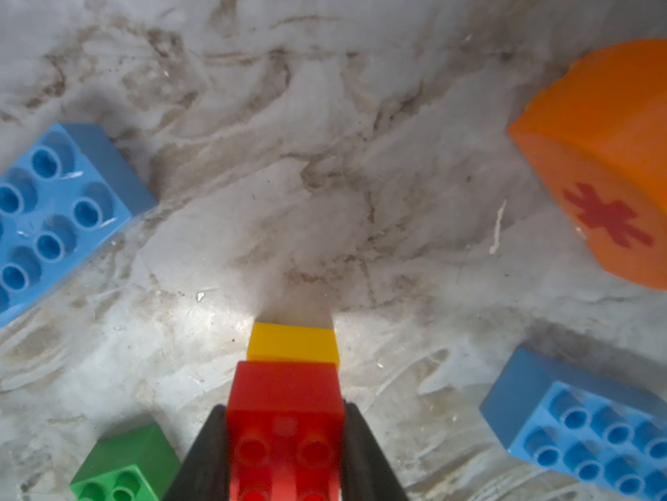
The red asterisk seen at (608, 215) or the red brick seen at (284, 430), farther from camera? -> The red asterisk.
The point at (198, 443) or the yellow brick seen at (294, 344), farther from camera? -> The yellow brick seen at (294, 344).
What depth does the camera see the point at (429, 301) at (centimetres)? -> 12.8 cm.
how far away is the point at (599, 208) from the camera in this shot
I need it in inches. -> 4.1 in.
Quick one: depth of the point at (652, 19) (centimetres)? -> 10.8 cm.
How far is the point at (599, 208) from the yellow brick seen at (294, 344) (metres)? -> 0.100 m.
